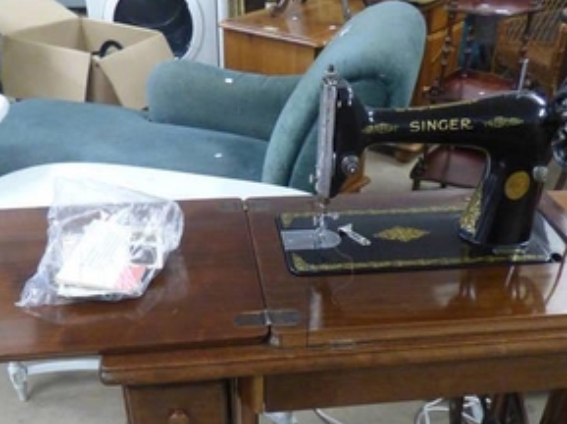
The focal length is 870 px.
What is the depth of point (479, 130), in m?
1.098
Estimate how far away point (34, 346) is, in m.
0.986
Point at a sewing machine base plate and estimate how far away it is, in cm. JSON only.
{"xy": [399, 240], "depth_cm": 116.4}
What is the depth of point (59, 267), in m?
1.075
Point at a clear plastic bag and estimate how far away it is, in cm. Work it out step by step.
Pixel: (103, 244)
Edge pixels: (18, 301), (175, 203)
Size in the image = √((175 − 18)² + (301 − 203)²) = 185 px
True size ≈ 23.7 cm
Depth = focal length × true size / size in the image = 870 × 23.7 / 185 = 111.5 cm
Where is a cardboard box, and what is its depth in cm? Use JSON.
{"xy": [69, 52], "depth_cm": 267.4}
